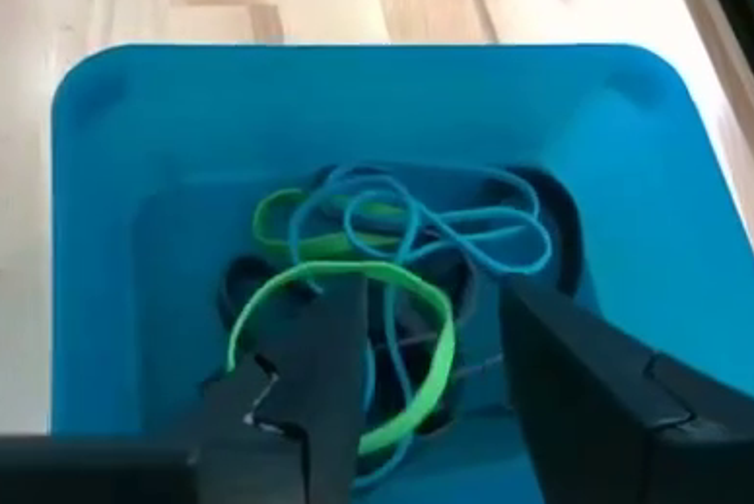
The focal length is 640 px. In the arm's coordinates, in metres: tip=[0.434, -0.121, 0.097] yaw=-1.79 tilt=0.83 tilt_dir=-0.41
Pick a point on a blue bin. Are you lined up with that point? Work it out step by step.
Blue bin: pixel (119, 144)
Spot straight below the gripper: (352, 396)
Gap right in the image: about -0.076 m
Gap up in the image: about 0.062 m
Image right, in the arm's axes = (cos(yaw), sin(yaw)) = (cos(-1.79), sin(-1.79)) = (-0.217, -0.976)
Image up, in the arm's axes = (-sin(yaw), cos(yaw)) = (0.976, -0.217)
Move = gap right * image right + gap up * image up = -0.076 * (-0.217, -0.976) + 0.062 * (0.976, -0.217) = (0.077, 0.061) m
Target = tip + move = (0.434, -0.121) + (0.077, 0.061) = (0.511, -0.060) m
Distance to move = sqrt(0.077^2 + 0.061^2) = 0.098 m
Lined up (within 0.02 m)? 0.098 >= 0.02, so no
